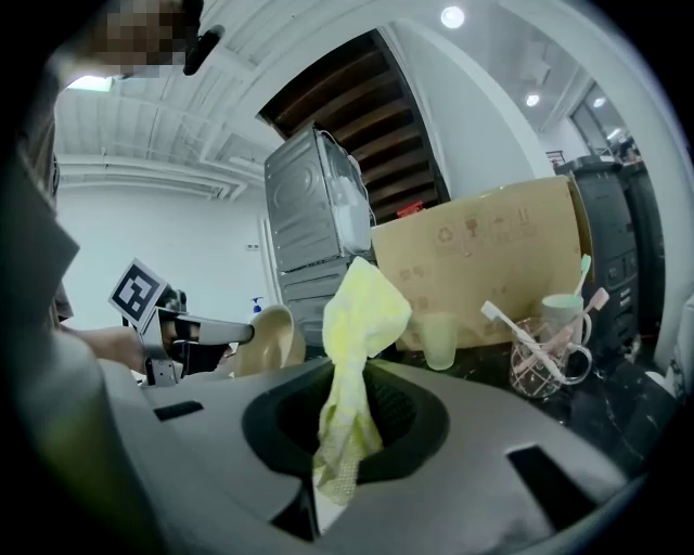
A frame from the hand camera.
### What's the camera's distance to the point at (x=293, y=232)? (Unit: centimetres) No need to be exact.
Roughly 86cm.

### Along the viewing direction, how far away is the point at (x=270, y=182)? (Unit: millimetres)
Roughly 927mm.

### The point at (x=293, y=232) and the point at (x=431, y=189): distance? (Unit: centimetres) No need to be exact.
Roughly 177cm.

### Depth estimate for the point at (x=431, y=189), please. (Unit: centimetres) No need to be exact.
Roughly 174cm.

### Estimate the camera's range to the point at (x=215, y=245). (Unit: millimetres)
Roughly 1790mm.

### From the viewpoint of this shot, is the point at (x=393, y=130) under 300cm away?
Yes.

